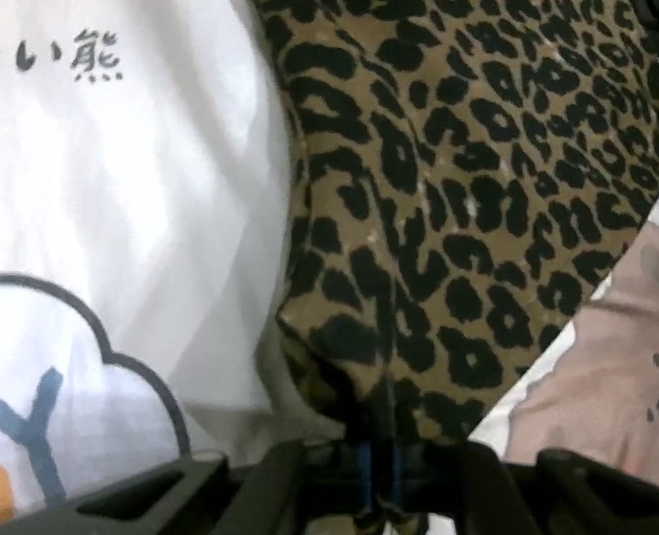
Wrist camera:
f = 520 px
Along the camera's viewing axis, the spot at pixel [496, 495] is 7 cm out.
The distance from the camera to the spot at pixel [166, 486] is 9 cm.
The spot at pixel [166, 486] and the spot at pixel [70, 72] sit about 14 cm from each other.
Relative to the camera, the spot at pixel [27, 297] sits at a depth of 14 cm.
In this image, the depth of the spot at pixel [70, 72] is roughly 16 cm.
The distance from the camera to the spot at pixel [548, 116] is 25 cm.
